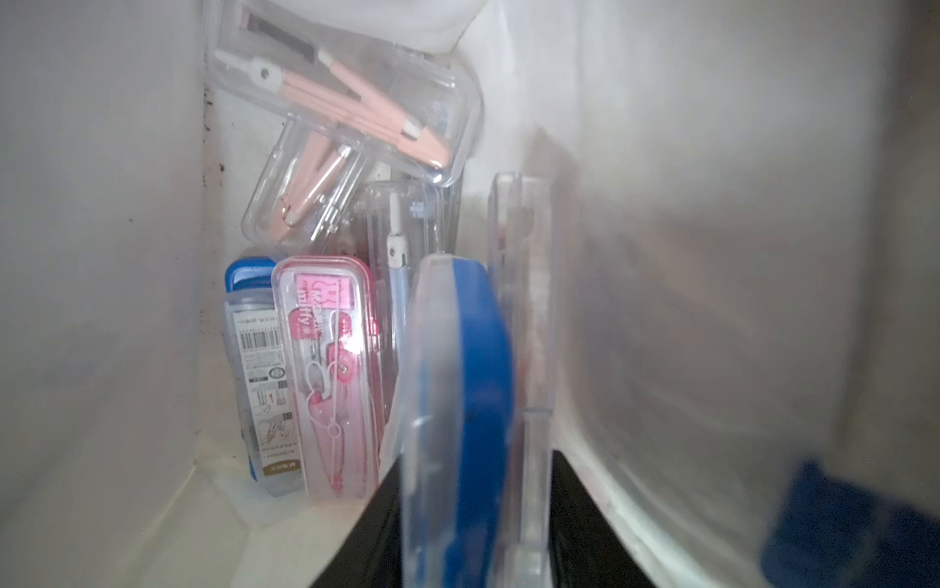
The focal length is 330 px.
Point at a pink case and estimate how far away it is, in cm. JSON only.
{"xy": [330, 378], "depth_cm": 17.5}
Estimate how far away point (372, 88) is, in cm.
14.0
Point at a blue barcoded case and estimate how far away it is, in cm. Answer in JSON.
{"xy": [255, 357], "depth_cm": 18.1}
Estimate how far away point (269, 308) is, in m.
0.172
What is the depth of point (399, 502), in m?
0.079
